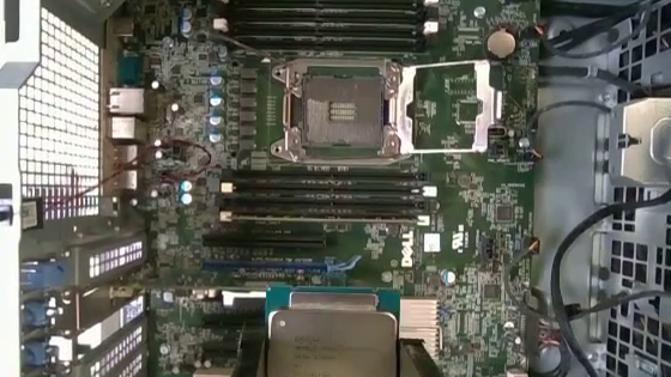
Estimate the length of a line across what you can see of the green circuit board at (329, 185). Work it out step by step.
Actual size ≈ 28.7 cm
Edge pixels: (145, 179), (532, 193)
Size in pixels = sqrt((532 - 145)^2 + (193 - 179)^2) = 387 px
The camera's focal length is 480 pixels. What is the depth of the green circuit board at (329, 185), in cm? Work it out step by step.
Depth = focal length * actual size / size in pixels = 480 * 28.7 / 387 = 35.6 cm
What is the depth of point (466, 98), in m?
0.348
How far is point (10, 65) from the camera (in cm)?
21.1
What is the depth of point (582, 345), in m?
0.366
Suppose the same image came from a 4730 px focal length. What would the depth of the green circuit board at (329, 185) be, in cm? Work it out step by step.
Depth = focal length * actual size / size in pixels = 4730 * 28.7 / 387 = 350.8 cm
